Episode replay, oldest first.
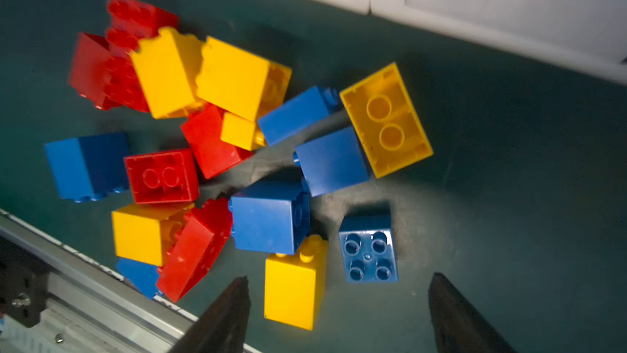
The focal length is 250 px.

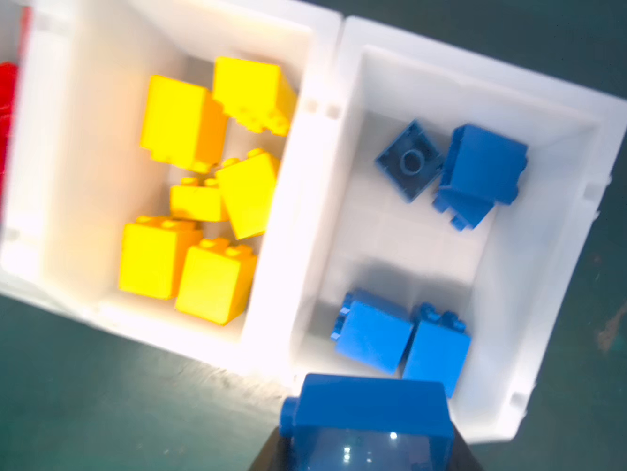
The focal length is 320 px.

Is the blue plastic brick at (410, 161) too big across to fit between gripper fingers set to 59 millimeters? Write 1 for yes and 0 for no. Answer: 0
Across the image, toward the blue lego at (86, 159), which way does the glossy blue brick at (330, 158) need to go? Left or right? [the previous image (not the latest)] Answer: Left.
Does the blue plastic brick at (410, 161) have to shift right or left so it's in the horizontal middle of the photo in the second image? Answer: Left.
